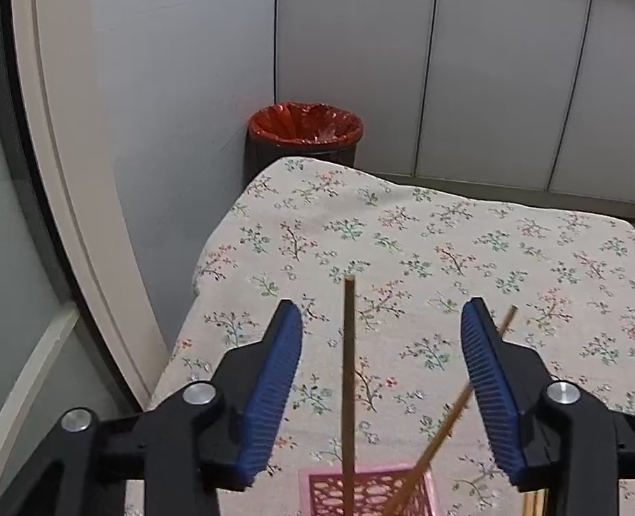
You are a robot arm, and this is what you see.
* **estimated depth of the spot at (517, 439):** 7.5cm
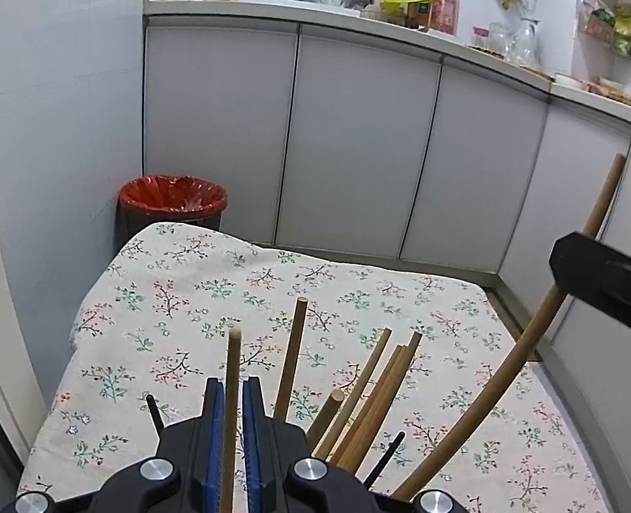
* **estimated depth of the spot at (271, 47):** 92.1cm
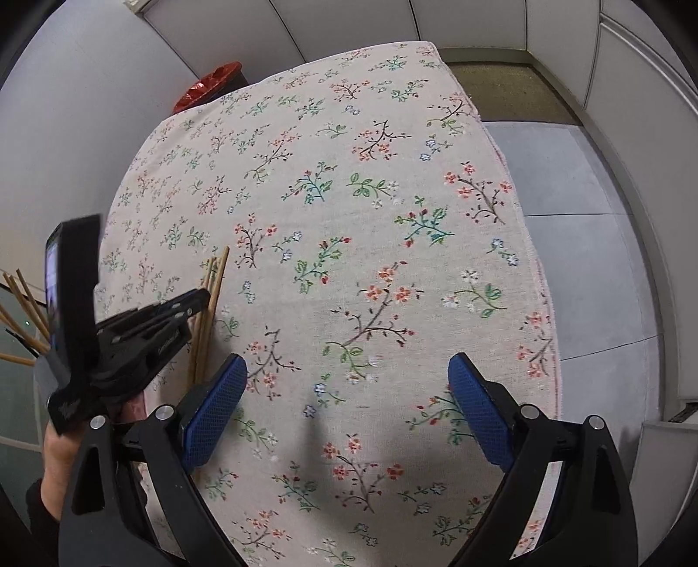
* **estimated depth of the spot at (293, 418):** 16.8cm
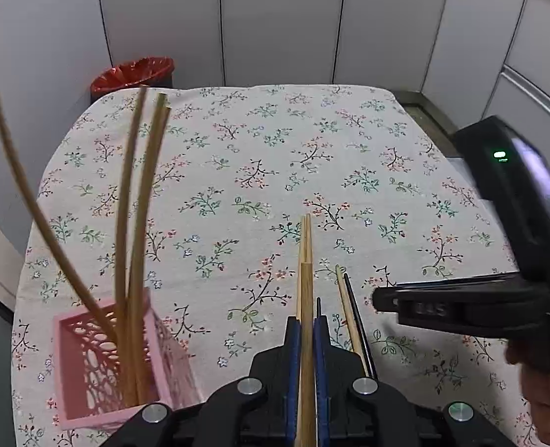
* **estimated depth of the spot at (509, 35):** 55.9cm
